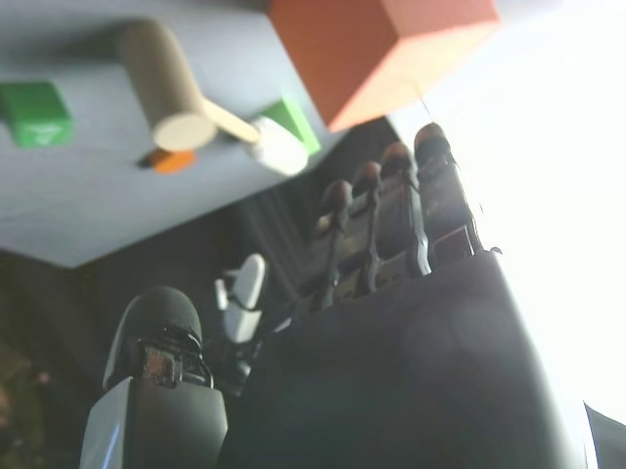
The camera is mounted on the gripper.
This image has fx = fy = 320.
**Question:** Is the spot at pixel (265, 137) further back in the scene than the spot at pixel (22, 91)?
**Answer:** Yes

**Question:** Please report the distance between the lens and the spot at pixel (173, 100). Round it. Reply in plain English.
**Answer:** It's about 8 inches away.

**Question:** Give me the range from the camera to the spot at pixel (133, 47). Round it. Reply in plain English.
**Answer:** Around 8 inches.

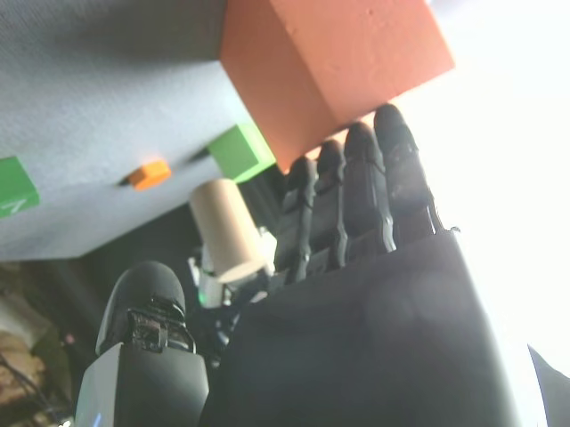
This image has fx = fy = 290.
**Question:** Is the spot at pixel (223, 144) further back in the scene than the spot at pixel (404, 44)?
**Answer:** Yes

**Question:** Please report the distance between the lens and the spot at pixel (370, 94). Round it. Reply in plain English.
**Answer:** It's about 6 inches away.

**Question:** Give me the range from the camera to the spot at pixel (415, 58). Round it. Reply in plain English.
**Answer:** Around 7 inches.

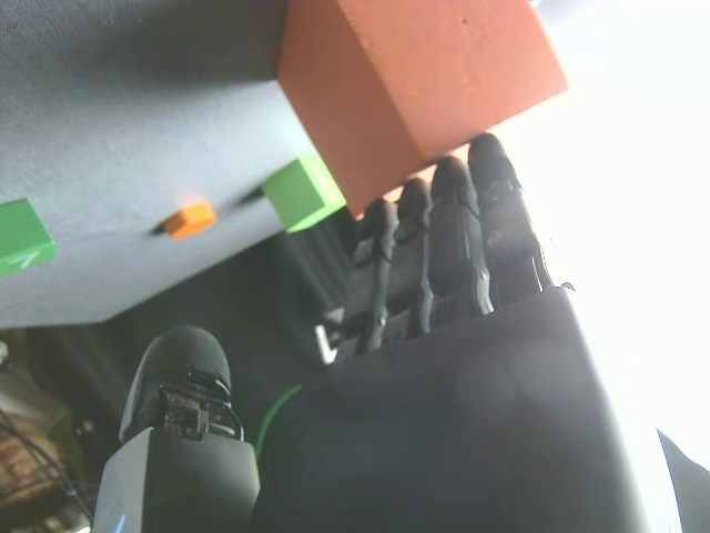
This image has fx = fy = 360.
**Question:** Is the spot at pixel (405, 119) further back in the scene than the spot at pixel (518, 90)?
**Answer:** No

**Question:** Please report the distance between the lens and the spot at pixel (320, 20). Round it. Reply in plain English.
**Answer:** It's about 6 inches away.

**Question:** Give me the range from the camera to the spot at pixel (21, 200). Round it. Reply in plain English.
**Answer:** Around 8 inches.

